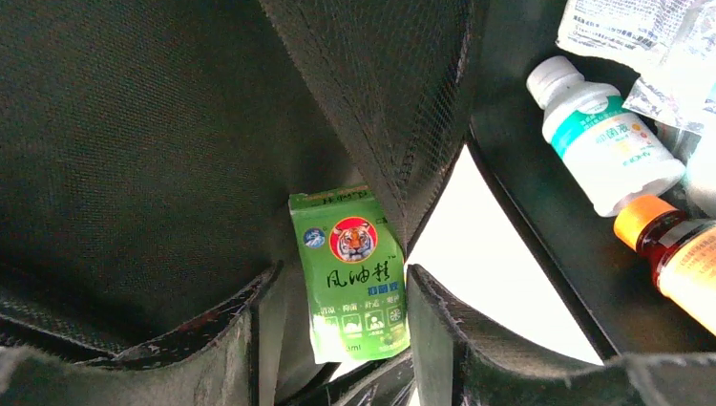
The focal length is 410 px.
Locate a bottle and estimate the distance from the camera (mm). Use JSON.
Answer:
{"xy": [606, 147], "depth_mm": 219}

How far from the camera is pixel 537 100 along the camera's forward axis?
0.261 meters

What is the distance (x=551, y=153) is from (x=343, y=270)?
0.624 feet

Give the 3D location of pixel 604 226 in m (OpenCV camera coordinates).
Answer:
(0.142, 0.014, 0.235)

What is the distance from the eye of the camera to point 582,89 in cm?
23.6

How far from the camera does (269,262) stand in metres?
0.140

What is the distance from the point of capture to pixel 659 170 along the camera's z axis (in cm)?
20.8

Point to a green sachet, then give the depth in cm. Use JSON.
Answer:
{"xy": [353, 295], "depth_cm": 13.3}

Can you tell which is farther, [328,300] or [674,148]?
[674,148]

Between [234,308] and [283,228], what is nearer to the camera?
[234,308]

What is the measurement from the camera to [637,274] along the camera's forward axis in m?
0.223

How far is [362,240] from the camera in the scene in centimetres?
13.0

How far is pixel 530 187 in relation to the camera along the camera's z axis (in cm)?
26.3

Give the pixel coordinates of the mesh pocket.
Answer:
(401, 123)

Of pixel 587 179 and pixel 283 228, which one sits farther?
pixel 587 179

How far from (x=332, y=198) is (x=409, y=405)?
0.383 ft

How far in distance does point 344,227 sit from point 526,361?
0.244 ft

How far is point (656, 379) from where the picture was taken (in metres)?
0.033

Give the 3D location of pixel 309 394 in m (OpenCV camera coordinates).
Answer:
(-0.019, 0.076, 0.162)
